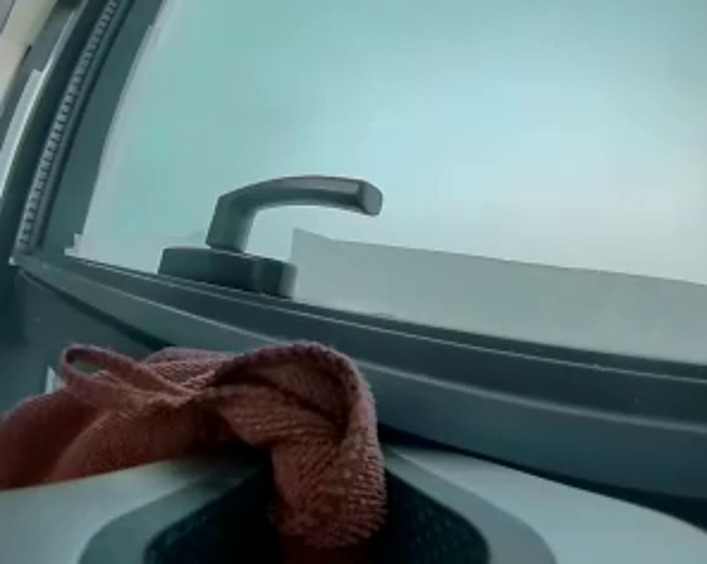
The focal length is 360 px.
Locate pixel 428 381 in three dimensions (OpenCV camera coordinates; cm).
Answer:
(2.0, 2.7, 9.6)

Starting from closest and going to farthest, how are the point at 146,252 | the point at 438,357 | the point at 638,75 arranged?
1. the point at 438,357
2. the point at 638,75
3. the point at 146,252

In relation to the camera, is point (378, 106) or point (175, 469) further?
point (378, 106)

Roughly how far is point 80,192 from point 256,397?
538 millimetres

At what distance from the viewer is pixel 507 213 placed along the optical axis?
0.556 feet

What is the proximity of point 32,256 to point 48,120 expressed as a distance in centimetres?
22.0

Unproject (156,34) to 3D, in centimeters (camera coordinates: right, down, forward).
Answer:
(-31.2, -39.6, 45.7)

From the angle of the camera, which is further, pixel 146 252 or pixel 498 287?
pixel 146 252

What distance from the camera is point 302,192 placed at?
0.18 m

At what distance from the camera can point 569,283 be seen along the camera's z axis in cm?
15.1

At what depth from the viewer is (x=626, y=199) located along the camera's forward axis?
14.3cm

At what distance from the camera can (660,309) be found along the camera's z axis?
0.13m

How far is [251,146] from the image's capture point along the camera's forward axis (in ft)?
0.90

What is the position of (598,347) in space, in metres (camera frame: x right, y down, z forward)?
(0.106, 0.029, 0.141)

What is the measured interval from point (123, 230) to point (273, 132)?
24.0 cm

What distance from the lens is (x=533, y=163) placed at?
0.546 feet

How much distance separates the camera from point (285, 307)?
155 millimetres

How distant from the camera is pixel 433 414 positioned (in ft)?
0.30

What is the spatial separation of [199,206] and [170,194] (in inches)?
2.30

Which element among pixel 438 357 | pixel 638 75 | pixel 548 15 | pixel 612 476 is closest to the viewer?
pixel 612 476

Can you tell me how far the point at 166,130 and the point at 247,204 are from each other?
246mm

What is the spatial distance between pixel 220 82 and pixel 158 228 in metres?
0.16

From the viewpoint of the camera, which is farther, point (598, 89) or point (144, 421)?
point (598, 89)
